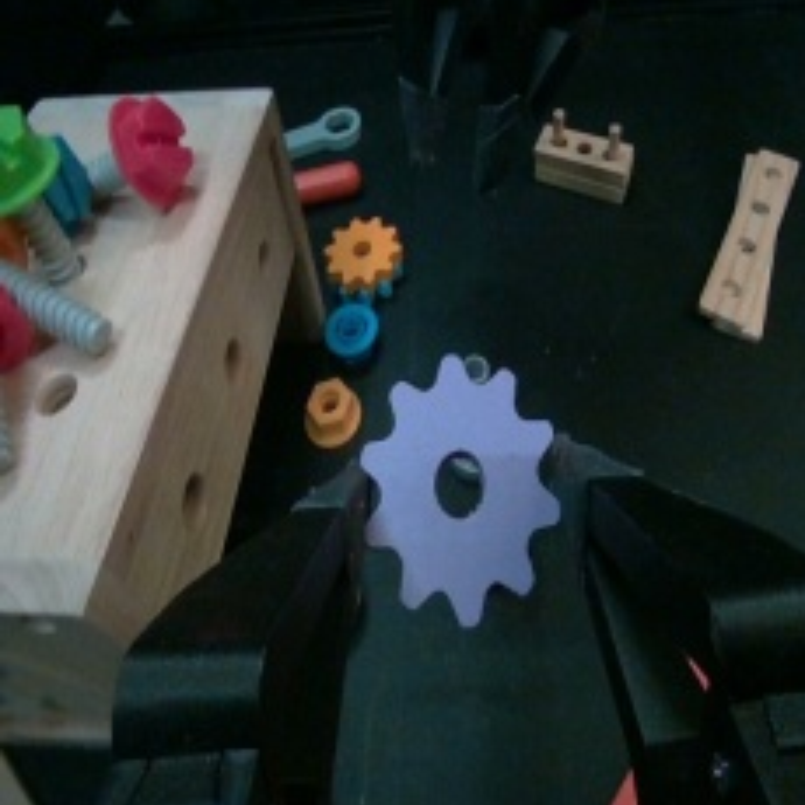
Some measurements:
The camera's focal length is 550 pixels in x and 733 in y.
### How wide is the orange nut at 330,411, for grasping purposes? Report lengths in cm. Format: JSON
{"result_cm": 3.0}

